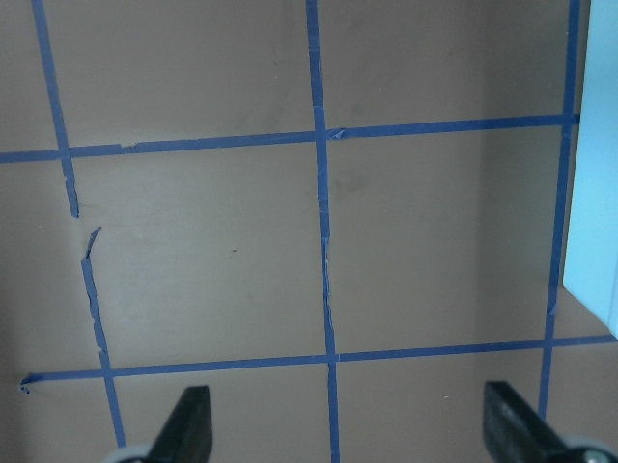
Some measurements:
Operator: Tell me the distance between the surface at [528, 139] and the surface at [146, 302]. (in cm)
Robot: ~42.0 cm
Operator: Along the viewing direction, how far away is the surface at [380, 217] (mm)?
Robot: ~453 mm
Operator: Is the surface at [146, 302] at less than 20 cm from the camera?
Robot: No
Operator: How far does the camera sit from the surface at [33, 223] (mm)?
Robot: ~449 mm
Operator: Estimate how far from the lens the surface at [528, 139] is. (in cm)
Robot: ~43.5 cm
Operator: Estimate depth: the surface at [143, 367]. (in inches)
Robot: ~19.4 in
